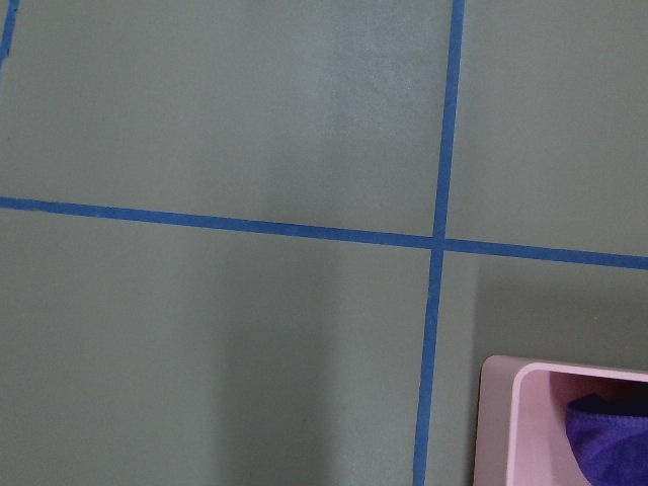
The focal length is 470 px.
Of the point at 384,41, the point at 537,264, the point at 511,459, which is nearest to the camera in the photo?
the point at 511,459

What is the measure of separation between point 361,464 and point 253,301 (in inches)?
6.13

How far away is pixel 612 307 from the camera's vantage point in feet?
1.217

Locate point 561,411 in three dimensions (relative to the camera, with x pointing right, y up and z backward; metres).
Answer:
(0.183, -0.132, -0.363)

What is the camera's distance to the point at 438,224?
38.5 cm

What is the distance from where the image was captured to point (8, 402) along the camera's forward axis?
0.391 metres

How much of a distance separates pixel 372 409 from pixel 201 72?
12.59 inches

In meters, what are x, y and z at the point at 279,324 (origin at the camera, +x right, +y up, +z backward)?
(-0.037, -0.068, -0.385)

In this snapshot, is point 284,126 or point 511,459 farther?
point 284,126

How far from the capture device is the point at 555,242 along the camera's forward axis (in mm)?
378

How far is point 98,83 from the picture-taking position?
41.5 centimetres

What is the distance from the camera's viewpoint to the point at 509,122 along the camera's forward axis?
1.279 ft

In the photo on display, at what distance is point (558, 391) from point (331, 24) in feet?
1.166

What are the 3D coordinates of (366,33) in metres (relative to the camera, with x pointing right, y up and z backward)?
(0.035, 0.180, -0.405)

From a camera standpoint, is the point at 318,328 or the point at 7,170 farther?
the point at 7,170

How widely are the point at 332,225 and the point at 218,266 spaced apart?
102 millimetres

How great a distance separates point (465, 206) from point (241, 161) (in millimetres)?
191

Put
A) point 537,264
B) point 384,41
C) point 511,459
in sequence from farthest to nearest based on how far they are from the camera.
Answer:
point 384,41 → point 537,264 → point 511,459

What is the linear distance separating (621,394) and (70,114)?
51.1 centimetres

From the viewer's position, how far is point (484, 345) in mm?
374

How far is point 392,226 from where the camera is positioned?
38.7 cm

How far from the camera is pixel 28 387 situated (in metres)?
0.391
